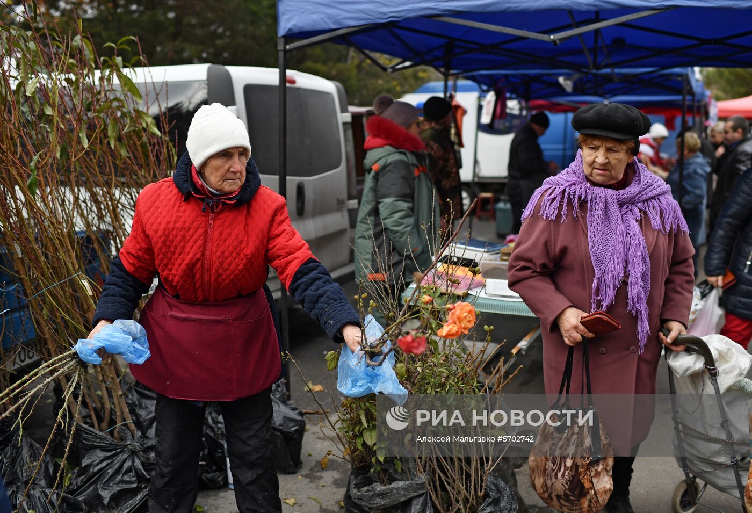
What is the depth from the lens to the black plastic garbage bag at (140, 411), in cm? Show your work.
Opposite edges: (130, 375), (146, 438)
Actual size across the line of sight ≈ 31.3 cm
Size in the image = √((146 − 130)² + (438 − 375)²) = 65 px
Focal length ≈ 680 px
Depth = focal length × actual size / size in the image = 680 × 31.3 / 65 = 327.4 cm
